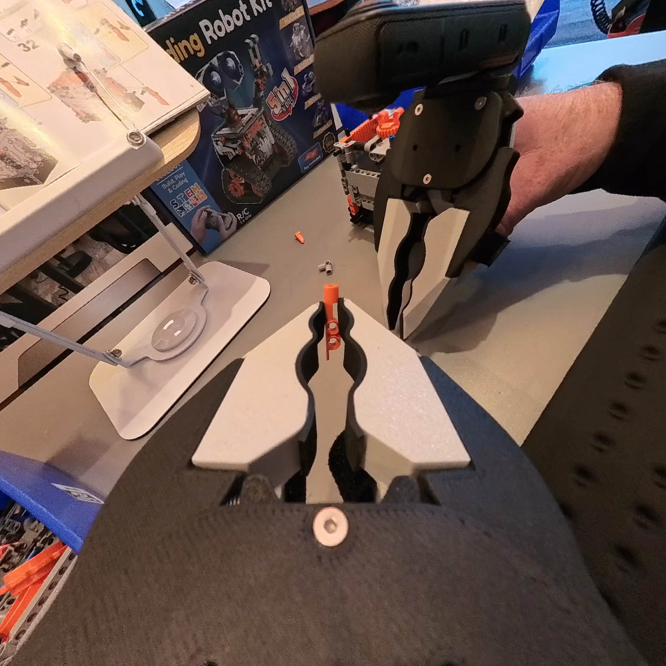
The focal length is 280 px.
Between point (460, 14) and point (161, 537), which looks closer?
point (161, 537)

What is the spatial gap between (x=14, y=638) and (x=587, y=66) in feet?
2.701

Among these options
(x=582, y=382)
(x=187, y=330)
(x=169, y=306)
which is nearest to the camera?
(x=582, y=382)

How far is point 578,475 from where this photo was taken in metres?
0.142

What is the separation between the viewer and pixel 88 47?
0.226 metres

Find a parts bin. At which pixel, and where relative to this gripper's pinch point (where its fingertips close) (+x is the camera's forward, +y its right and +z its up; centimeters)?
(28, 583), offset (4.4, -21.3, -19.2)

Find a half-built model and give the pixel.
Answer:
(360,169)

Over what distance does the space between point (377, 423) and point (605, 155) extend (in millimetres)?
230

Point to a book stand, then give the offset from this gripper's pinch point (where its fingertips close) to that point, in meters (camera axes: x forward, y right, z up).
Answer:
(180, 346), offset (0.174, -0.178, -0.031)

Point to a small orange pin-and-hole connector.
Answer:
(331,324)

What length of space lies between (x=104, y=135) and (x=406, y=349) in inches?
11.15

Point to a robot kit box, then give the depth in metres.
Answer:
[245,126], 0.392 metres

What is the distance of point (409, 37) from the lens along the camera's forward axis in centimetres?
10.7

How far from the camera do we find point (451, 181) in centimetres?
16.6

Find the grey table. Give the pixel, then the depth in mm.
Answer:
(306, 223), 403 mm

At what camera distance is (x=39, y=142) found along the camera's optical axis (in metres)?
0.200

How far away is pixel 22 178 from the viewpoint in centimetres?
19.4

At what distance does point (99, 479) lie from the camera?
0.867 feet

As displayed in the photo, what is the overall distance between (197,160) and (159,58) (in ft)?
0.442

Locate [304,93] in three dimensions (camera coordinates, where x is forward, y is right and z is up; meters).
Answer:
(0.425, -0.043, 0.364)

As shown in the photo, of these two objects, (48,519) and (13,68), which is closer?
(48,519)

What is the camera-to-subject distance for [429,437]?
69 mm

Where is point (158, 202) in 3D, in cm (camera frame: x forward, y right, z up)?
(36.9, -23.1, 17.3)
